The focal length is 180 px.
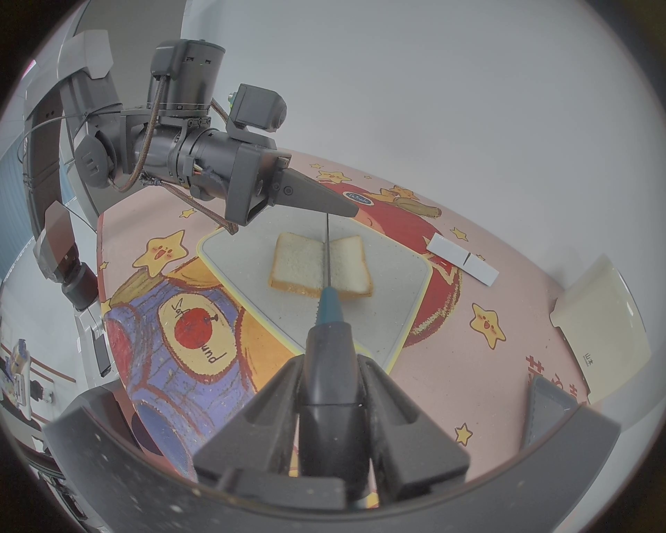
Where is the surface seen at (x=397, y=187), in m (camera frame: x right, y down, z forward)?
(0.162, -0.197, 0.415)

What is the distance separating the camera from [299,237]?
0.672ft

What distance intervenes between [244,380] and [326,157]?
56.5cm

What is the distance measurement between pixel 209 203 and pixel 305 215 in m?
0.178

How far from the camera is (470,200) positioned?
348 mm

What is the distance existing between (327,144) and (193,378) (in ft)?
1.912

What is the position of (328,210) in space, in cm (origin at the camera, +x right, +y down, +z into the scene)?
(-0.3, -4.7, 14.9)

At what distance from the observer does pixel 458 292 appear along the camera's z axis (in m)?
0.206

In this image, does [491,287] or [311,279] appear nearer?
[311,279]

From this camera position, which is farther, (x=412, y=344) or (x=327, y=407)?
(x=412, y=344)

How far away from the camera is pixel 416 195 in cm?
40.2

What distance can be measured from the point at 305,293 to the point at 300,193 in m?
0.089

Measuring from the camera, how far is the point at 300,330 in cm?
14.8

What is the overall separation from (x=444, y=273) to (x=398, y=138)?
0.345 meters

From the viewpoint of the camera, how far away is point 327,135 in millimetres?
450

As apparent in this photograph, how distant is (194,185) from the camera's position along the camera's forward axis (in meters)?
0.115

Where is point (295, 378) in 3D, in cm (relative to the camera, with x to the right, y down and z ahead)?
(-1.6, 4.9, 7.0)

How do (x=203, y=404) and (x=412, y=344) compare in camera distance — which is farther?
(x=412, y=344)

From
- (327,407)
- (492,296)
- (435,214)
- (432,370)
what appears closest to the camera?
(327,407)

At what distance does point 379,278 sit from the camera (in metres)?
0.201

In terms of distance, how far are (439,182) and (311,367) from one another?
469 millimetres

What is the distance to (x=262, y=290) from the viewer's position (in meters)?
0.169

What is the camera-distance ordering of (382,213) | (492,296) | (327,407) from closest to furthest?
1. (327,407)
2. (492,296)
3. (382,213)
